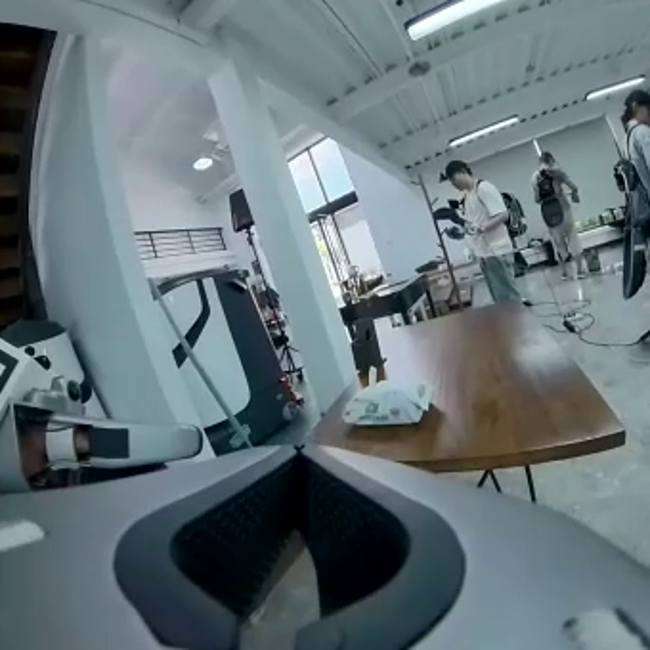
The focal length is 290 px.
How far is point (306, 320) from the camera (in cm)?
160.4
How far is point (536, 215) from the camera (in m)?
4.06
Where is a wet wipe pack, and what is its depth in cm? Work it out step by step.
Position in the image: (390, 404)
Edges: (348, 403), (431, 403)
Size in the image = 431 − 348 = 83 px
Actual size ≈ 17.2 cm
Depth = focal length × actual size ÷ size in the image = 290 × 17.2 ÷ 83 = 60.1 cm
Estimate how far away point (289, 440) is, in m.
1.50
